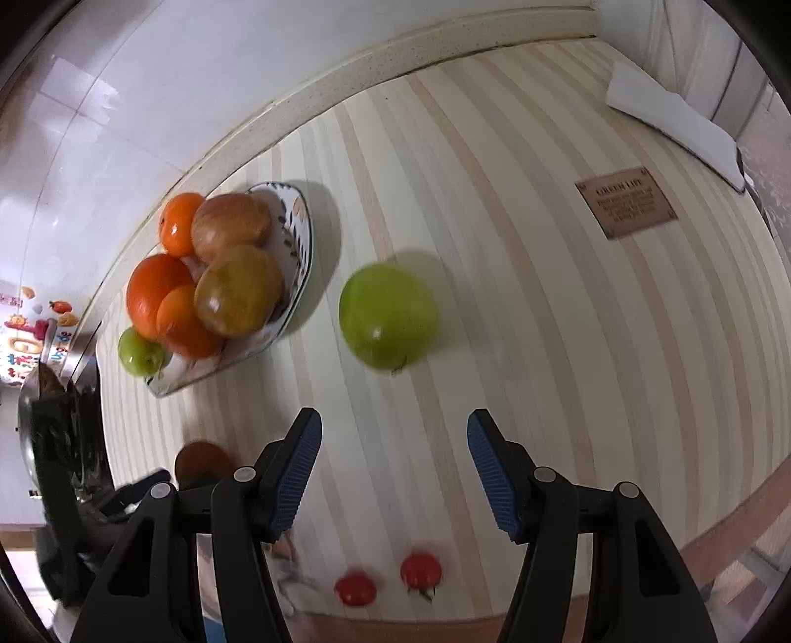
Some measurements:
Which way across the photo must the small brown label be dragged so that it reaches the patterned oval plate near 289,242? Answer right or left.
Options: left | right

left

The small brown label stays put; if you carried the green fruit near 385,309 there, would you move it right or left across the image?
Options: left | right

right

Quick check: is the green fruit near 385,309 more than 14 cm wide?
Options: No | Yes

No

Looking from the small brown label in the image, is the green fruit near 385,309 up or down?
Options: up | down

down

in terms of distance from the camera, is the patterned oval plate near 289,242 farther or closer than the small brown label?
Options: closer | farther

farther

